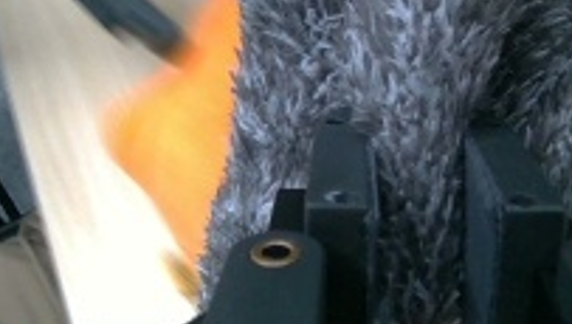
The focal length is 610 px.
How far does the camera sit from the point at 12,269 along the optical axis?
0.380 m

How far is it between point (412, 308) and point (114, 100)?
25.8 centimetres

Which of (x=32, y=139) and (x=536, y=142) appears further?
(x=32, y=139)

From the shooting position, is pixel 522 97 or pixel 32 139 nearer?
pixel 522 97

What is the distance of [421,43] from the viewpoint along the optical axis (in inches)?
3.14

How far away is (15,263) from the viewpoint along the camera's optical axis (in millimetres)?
382

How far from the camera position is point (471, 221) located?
0.081 metres

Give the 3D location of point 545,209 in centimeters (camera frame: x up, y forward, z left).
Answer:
(-0.6, 6.8, -3.0)

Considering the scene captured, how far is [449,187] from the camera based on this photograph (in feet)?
0.276

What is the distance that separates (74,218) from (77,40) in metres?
0.119

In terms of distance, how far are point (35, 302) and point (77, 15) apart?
16.4 cm

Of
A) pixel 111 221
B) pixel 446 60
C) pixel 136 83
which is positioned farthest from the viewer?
pixel 136 83

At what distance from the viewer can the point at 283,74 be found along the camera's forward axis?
93 millimetres

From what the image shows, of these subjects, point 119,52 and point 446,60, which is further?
point 119,52

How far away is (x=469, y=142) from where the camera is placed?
0.273ft

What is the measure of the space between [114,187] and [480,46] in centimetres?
22.9

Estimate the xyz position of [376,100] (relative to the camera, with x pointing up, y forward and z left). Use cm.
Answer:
(0.9, 8.5, -1.3)

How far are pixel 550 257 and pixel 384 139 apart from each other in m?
0.027

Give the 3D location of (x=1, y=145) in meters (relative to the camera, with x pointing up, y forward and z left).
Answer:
(0.040, 1.378, 0.606)

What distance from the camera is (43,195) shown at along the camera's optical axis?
0.294 m

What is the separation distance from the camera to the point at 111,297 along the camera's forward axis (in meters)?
0.253

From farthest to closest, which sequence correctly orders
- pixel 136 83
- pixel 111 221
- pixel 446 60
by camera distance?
pixel 136 83
pixel 111 221
pixel 446 60
